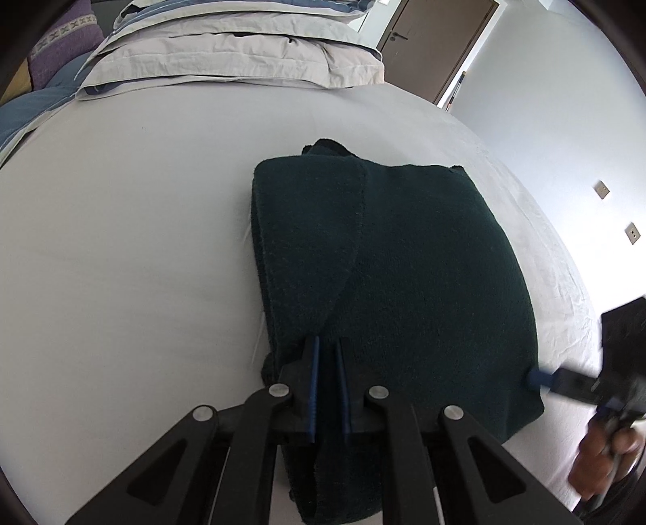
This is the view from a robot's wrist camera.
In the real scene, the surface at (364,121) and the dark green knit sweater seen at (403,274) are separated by 37.2 cm, point to point.
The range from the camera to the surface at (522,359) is 15.4 cm.
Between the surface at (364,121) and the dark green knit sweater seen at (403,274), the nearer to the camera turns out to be the dark green knit sweater seen at (403,274).
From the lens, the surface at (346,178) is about 17.3 cm away.
